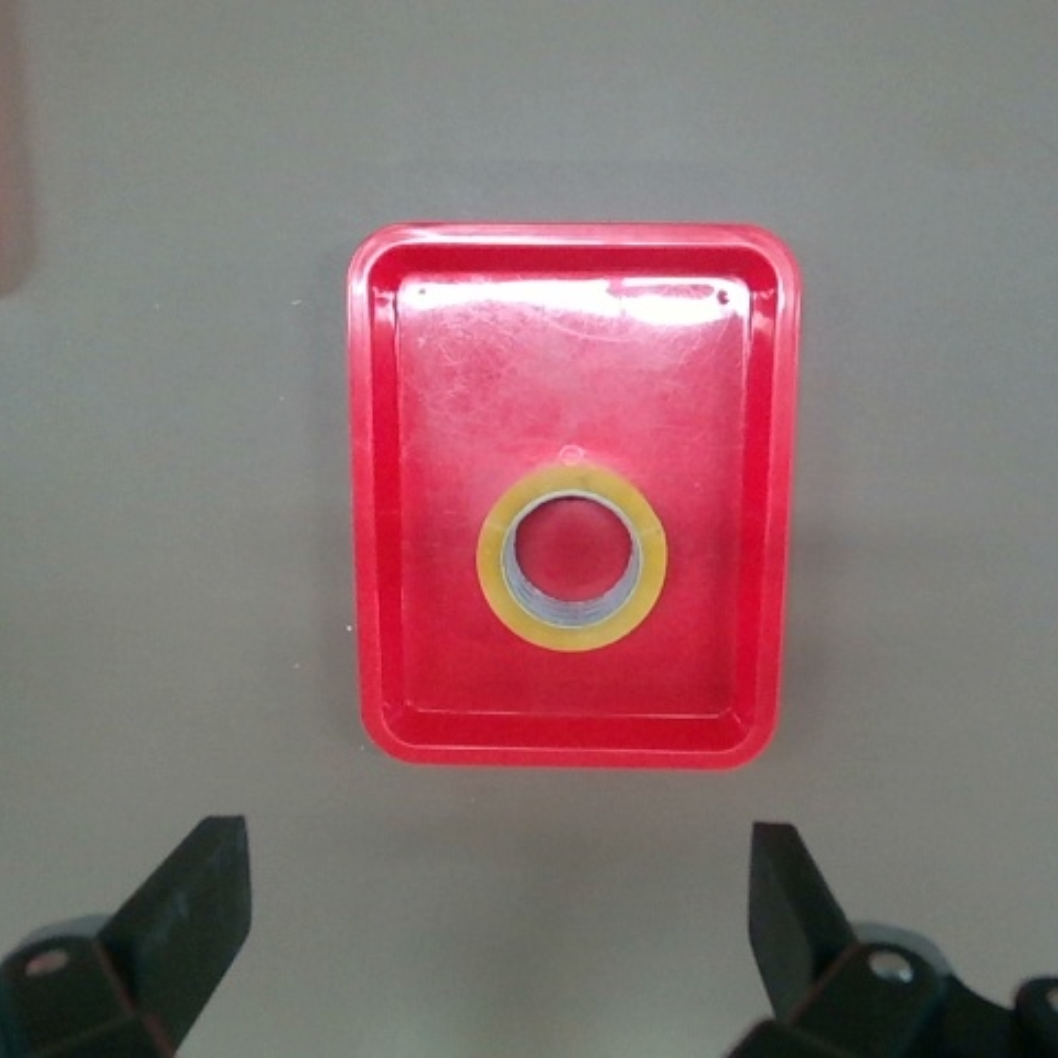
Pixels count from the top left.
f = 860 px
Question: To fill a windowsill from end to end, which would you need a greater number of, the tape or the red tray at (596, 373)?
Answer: the tape

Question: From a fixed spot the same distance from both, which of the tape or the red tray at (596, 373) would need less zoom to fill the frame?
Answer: the red tray

